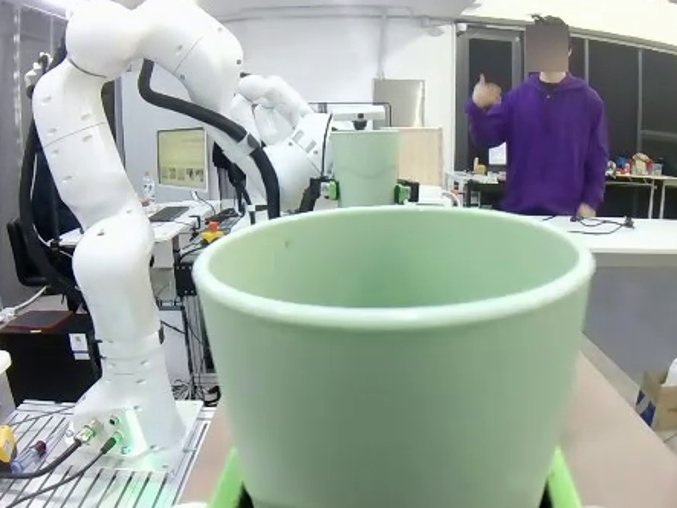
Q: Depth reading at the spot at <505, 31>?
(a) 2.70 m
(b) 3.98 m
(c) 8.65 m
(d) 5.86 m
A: d
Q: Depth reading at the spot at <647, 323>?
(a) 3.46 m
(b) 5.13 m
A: a
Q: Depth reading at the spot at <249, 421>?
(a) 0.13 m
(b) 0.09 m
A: b
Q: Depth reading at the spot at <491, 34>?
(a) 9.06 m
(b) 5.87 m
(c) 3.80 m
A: b
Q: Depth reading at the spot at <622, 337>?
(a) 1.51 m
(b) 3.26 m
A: b
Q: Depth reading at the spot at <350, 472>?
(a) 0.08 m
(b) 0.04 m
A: a
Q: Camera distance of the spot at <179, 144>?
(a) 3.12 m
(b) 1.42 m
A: a
